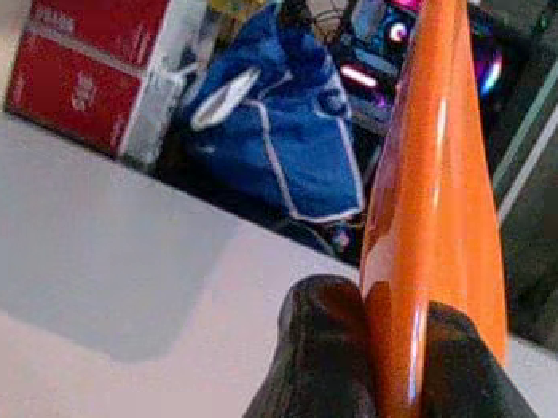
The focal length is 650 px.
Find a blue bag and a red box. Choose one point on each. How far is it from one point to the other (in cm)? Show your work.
Blue bag: at (267, 117), depth: about 83.6 cm
Red box: at (142, 21), depth: about 73.5 cm
Difference across the image: about 15.9 cm
Depth difference = 83.6 - 73.5 = 10.1 cm
Distance = sqrt(difference across the image^2 + depth difference^2) = sqrt(15.9^2 + 10.1^2) = 18.8 cm
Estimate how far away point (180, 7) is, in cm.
77.4
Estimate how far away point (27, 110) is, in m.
0.761
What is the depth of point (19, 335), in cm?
37.8
